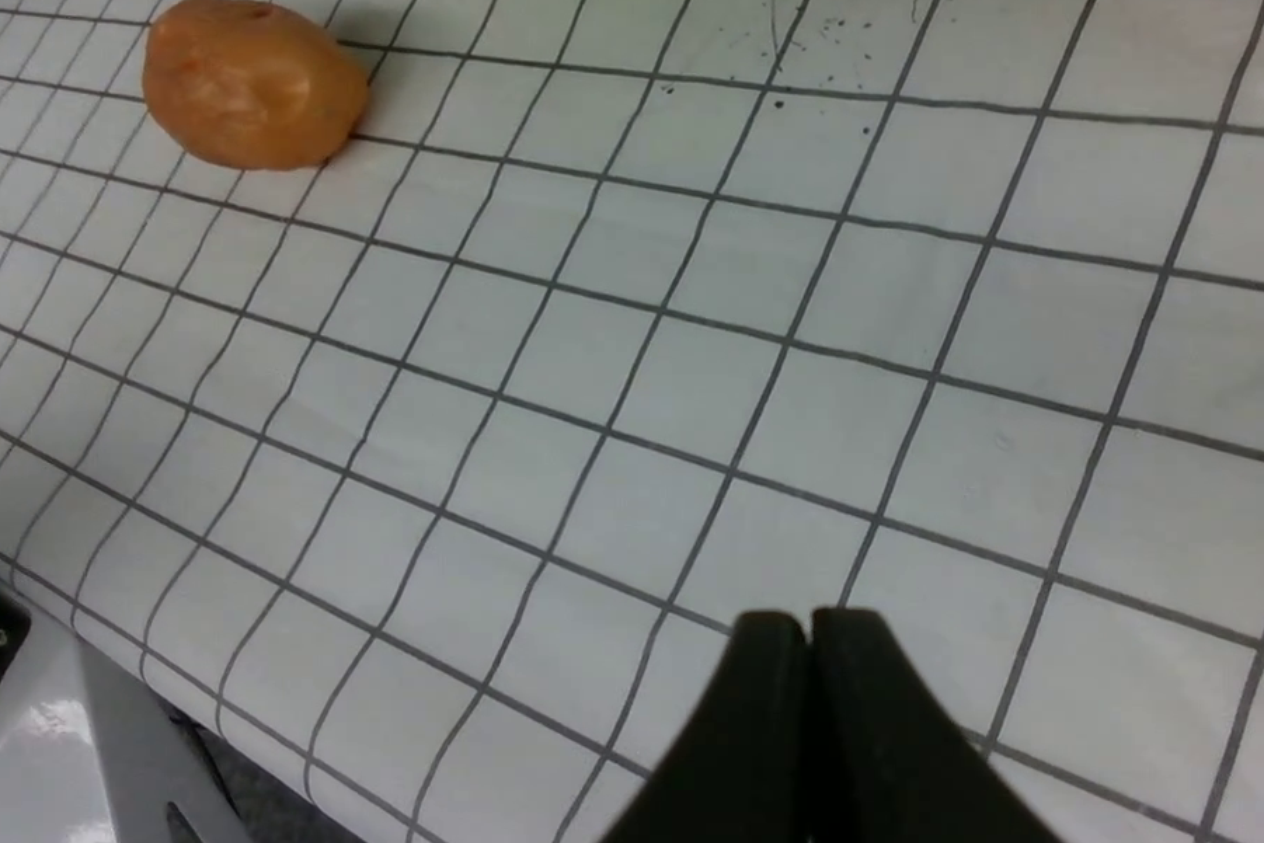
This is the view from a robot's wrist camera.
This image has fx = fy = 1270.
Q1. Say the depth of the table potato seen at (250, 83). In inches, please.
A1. About 18.0 inches

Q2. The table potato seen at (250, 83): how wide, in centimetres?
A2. About 8.2 centimetres

